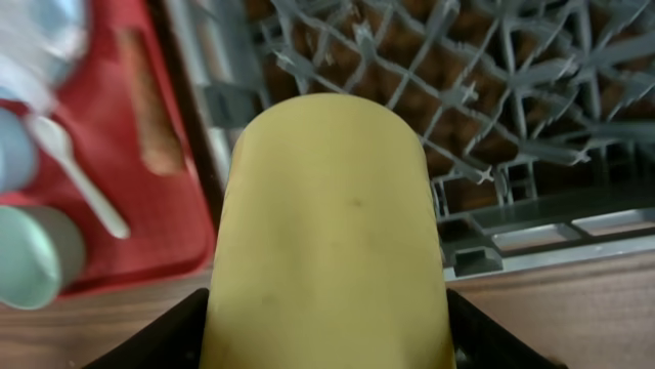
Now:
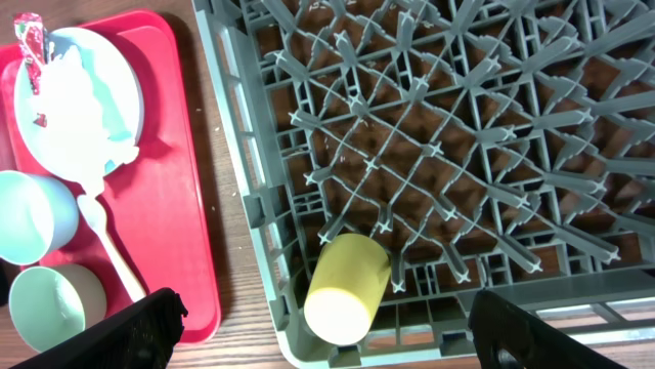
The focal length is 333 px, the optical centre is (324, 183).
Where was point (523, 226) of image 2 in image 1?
[553, 124]
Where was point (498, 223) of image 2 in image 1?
[522, 126]
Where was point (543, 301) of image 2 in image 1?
[579, 211]
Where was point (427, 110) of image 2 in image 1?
out of view
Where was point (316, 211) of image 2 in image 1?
hidden
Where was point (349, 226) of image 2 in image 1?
hidden
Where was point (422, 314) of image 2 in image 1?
hidden
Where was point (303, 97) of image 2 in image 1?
out of view
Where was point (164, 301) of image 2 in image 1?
on the gripper
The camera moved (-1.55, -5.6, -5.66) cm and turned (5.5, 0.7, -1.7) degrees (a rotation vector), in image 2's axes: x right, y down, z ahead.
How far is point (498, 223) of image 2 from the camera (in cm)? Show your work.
In image 1: (522, 126)
Lens distortion: small
Without the rotation = (522, 126) rotated by (-5.5, -0.7, 1.7) degrees = (516, 164)
Parallax in y = 164 - 223 = -59 px
Pixels from centre = 164 - 183 = -19 px
Depth = (focal length · move down - pixels from centre · move ahead) / parallax = (333 · (-5.6) - (-19) · (-5.66)) / (-59) = (-1864.8 - 107.54) / (-59) = -1972.34 / (-59) = 33.4 cm
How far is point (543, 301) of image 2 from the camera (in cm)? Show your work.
In image 1: (579, 211)
Lens distortion: small
Without the rotation = (579, 211) rotated by (-5.5, -0.7, 1.7) degrees = (575, 251)
Parallax in y = 251 - 301 = -50 px
Pixels from centre = 251 - 183 = 68 px
Depth = (focal length · move down - pixels from centre · move ahead) / parallax = (333 · (-5.6) - 68 · (-5.66)) / (-50) = (-1864.8 - (-384.88)) / (-50) = -1479.92 / (-50) = 29.6 cm
